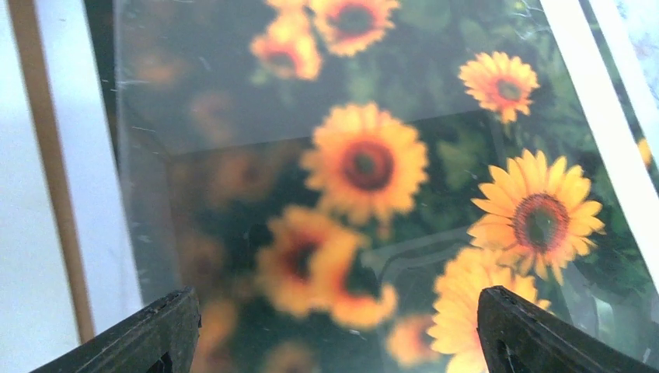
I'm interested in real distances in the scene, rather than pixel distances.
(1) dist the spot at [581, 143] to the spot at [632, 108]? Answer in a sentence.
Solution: The vector from the spot at [581, 143] to the spot at [632, 108] has a length of 4.4 cm.
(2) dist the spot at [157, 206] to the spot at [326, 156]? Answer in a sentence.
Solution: The vector from the spot at [157, 206] to the spot at [326, 156] has a length of 7.3 cm.
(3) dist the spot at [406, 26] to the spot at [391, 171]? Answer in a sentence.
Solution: The vector from the spot at [406, 26] to the spot at [391, 171] has a length of 7.8 cm.
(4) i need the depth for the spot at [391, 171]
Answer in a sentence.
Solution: The estimated depth of the spot at [391, 171] from the camera is 15.6 cm.
